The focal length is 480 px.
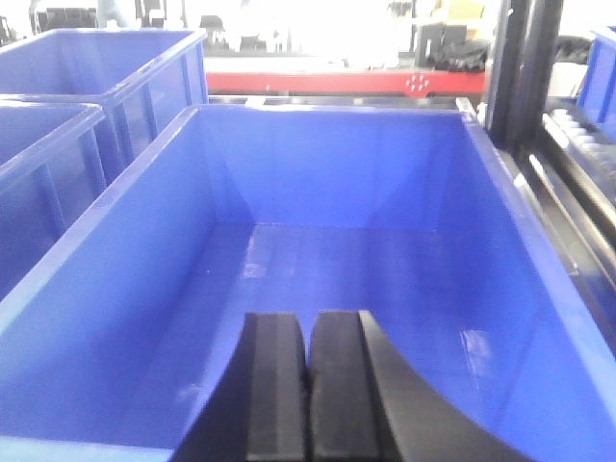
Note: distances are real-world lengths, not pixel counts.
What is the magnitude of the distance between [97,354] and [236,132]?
0.328 m

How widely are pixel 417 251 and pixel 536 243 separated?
27.0cm

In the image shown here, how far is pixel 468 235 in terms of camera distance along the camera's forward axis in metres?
0.506

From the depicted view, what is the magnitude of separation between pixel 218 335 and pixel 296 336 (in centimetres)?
41.4

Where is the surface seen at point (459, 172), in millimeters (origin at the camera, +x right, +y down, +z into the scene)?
(176, -50, 560)

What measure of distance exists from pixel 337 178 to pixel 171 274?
247mm

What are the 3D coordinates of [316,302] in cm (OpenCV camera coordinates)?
(0.9, 9.8, 53.7)

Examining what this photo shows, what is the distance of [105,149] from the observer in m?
0.634

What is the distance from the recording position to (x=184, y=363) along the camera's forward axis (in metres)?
0.462

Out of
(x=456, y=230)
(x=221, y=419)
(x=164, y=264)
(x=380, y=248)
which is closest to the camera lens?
(x=221, y=419)

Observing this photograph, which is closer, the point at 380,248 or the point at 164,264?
the point at 164,264

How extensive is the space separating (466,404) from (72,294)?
33.2 centimetres

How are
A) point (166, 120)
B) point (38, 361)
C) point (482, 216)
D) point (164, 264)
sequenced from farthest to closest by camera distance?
point (166, 120)
point (164, 264)
point (482, 216)
point (38, 361)

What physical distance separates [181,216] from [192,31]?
0.632 meters

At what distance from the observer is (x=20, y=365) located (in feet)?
0.957

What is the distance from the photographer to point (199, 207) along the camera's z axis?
0.599m

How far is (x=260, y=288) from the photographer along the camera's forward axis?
0.558 meters

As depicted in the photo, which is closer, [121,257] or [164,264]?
[121,257]

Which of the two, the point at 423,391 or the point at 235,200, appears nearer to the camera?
the point at 423,391

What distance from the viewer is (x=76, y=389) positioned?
1.138 ft

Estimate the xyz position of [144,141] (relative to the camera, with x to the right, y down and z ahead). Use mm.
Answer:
(-254, -116, 747)

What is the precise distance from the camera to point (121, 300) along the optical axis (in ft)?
1.341

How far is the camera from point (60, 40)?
1.031m
